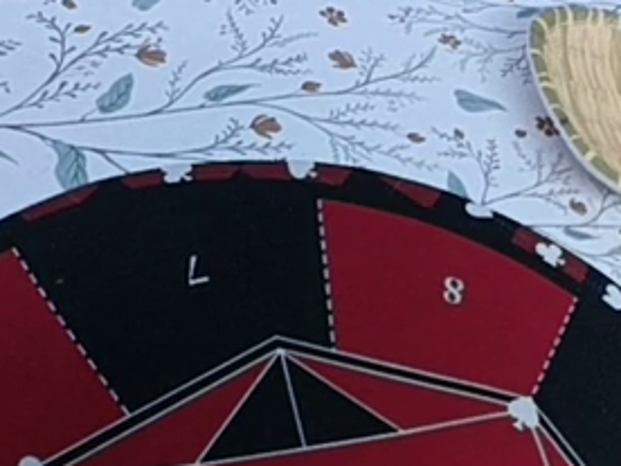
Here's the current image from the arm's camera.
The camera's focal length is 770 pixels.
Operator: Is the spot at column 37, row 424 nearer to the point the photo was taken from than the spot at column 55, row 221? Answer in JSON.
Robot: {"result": true}
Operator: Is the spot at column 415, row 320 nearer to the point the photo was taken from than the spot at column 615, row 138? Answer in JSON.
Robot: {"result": true}
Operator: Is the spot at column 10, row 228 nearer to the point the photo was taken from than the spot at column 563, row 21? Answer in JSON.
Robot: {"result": true}
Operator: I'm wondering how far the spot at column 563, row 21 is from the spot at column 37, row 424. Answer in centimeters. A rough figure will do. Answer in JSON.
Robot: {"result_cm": 38}
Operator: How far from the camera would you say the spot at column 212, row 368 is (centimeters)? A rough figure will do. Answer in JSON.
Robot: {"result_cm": 29}
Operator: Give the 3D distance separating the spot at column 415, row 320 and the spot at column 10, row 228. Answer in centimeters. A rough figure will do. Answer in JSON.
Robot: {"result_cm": 18}
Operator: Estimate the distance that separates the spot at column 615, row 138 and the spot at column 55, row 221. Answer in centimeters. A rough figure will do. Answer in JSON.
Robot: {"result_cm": 32}
